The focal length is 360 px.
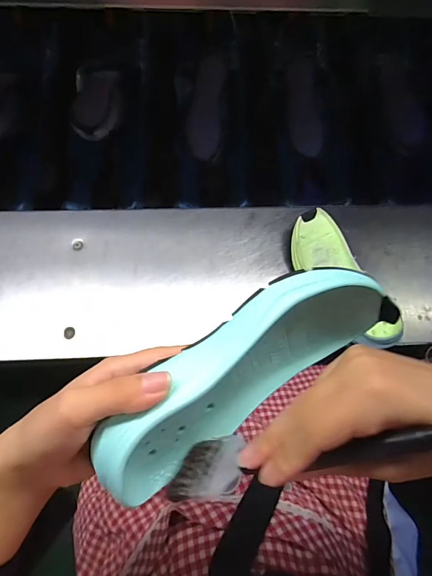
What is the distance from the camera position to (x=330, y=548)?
0.35 metres

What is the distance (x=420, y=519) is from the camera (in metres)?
0.51

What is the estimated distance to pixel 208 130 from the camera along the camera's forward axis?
67.9 centimetres

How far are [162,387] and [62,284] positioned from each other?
1.362 ft

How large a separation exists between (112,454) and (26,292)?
0.43 metres

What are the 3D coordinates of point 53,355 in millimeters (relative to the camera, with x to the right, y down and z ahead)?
(-230, 95, 514)

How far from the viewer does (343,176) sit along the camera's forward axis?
78.9 cm

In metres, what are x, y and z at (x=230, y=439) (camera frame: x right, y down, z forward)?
(0.009, 0.097, 0.233)

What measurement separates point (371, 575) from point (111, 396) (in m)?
0.36

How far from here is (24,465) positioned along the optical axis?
203mm

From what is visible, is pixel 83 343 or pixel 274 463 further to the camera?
pixel 83 343

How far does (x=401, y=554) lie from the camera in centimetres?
45.9

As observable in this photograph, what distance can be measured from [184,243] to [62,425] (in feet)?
1.32

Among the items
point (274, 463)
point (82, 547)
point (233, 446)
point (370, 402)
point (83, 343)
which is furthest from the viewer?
point (83, 343)

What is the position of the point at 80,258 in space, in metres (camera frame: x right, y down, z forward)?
(-0.210, -0.046, 0.563)

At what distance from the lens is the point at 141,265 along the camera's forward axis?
55.4 cm

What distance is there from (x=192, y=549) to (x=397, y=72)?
88.4 centimetres

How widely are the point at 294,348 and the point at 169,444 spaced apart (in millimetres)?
113

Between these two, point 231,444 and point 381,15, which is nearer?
point 231,444

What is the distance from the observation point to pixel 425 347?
0.58 m

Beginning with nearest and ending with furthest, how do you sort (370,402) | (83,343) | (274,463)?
(370,402)
(274,463)
(83,343)

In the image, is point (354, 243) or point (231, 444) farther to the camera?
point (354, 243)

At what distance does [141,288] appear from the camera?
0.55 metres
